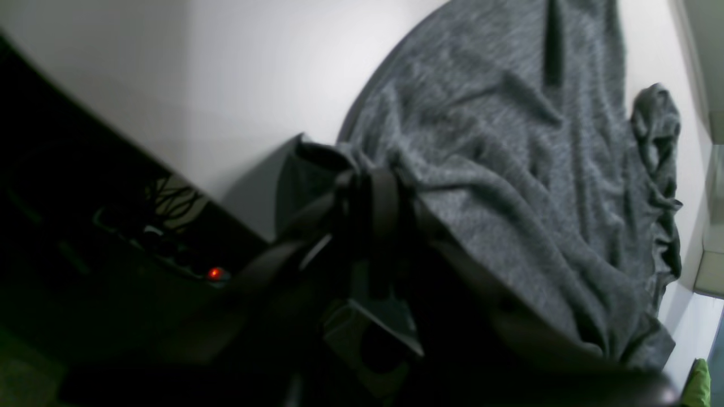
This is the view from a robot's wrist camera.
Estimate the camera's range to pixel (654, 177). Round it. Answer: Roughly 0.42 meters from the viewpoint.
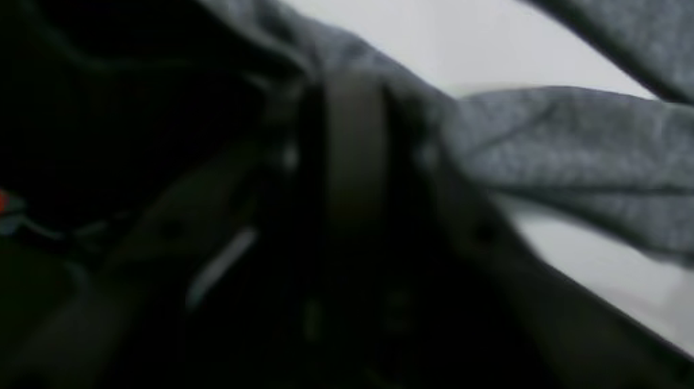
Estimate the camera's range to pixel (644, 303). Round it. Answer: Roughly 0.33 meters from the viewpoint.
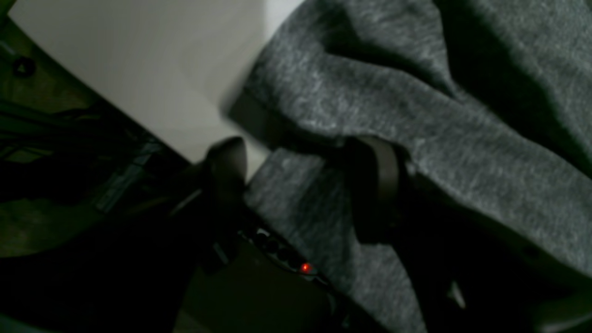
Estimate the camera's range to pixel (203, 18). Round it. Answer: Roughly 0.12 meters from the viewpoint.
